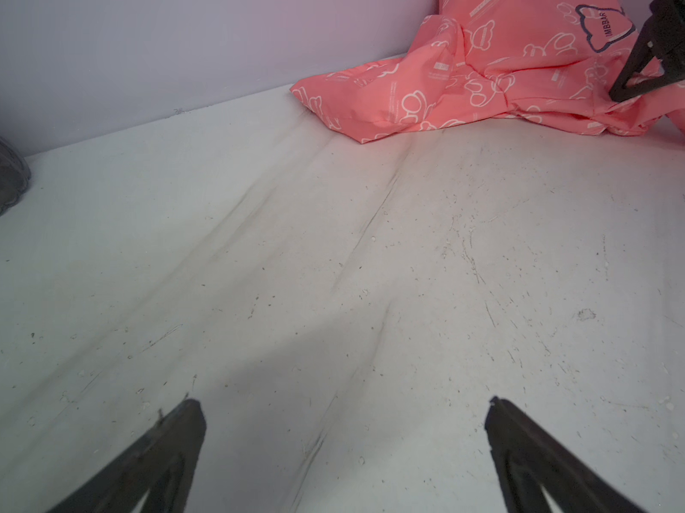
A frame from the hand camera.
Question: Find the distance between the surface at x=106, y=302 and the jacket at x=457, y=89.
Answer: Roughly 46.2 cm.

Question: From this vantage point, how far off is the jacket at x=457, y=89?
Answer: Around 39.5 cm.

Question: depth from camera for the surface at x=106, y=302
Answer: About 24.2 cm.

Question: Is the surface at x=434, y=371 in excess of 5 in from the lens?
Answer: Yes.

